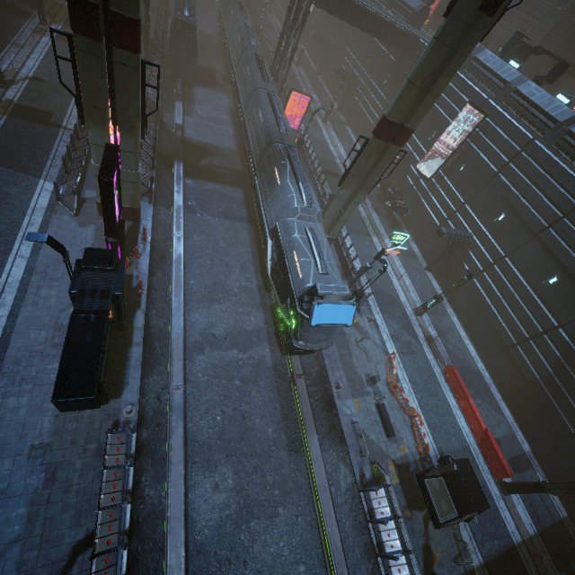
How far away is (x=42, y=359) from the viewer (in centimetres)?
1217

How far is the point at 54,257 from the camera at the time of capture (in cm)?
1478

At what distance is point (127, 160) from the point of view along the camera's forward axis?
14656 millimetres

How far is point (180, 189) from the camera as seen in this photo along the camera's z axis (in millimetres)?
21609

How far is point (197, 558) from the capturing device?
11.4m

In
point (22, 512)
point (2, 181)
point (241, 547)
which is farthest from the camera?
point (2, 181)

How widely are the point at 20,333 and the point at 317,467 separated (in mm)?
14888

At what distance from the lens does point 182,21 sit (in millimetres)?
27312

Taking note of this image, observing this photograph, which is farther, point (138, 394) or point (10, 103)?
point (10, 103)

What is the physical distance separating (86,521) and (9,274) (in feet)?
36.8

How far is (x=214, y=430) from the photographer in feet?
46.4

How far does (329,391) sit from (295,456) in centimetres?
388

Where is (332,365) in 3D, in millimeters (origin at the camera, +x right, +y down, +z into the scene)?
(2779, 4760, 17609)

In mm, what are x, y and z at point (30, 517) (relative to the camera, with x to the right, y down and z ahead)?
(-8587, 7715, 9625)

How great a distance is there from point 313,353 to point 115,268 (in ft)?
38.9

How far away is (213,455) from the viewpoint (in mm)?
13531

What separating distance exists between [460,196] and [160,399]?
92.1 ft

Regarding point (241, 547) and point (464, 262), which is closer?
point (241, 547)

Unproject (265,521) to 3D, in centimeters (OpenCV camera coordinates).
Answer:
(-99, 1049, 1289)

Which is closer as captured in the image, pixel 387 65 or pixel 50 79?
pixel 50 79

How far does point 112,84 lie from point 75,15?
2.37 m

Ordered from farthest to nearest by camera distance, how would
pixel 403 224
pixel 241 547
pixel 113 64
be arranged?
1. pixel 403 224
2. pixel 241 547
3. pixel 113 64

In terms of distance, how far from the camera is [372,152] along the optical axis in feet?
55.8
